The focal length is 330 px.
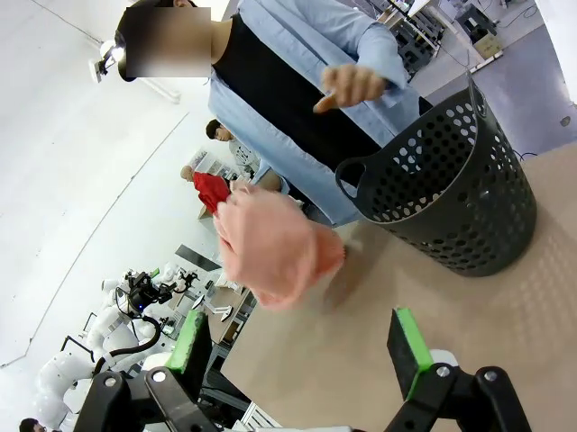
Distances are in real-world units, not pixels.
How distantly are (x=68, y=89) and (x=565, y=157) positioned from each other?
4898 millimetres

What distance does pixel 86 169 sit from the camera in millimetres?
3576

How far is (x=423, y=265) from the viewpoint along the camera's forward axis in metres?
0.592

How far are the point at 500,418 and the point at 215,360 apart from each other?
2269 mm

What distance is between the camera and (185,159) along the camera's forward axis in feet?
13.841

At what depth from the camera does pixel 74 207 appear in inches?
137.47

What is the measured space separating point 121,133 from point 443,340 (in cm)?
438.2

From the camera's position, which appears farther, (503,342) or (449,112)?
(449,112)

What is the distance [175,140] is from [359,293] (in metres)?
4.054

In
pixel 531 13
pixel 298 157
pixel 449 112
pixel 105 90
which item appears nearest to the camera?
pixel 449 112

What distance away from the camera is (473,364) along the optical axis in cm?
36.6

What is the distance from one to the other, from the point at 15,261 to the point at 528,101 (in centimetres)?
542.1

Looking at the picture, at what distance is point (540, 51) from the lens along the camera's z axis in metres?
1.730

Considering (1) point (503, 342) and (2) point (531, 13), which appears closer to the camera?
(1) point (503, 342)

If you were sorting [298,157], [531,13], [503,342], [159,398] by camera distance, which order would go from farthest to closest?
[531,13]
[298,157]
[503,342]
[159,398]

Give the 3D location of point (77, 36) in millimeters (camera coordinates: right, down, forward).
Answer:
(-3089, -2689, 3456)

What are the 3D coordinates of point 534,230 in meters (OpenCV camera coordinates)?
(0.372, 0.014, 0.400)

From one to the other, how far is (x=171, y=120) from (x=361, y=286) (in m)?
4.147

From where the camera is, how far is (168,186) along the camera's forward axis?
409.0 cm

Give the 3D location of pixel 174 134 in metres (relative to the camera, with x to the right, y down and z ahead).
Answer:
(-1.576, -1.188, 4.157)

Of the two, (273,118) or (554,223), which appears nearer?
(554,223)

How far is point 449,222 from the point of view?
360 millimetres

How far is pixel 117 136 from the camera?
378.6 centimetres
